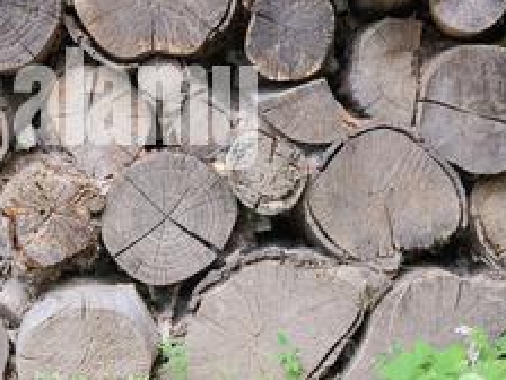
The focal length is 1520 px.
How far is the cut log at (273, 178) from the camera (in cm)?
457.8
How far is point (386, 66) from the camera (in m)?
4.617
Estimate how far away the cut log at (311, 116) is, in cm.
456.2
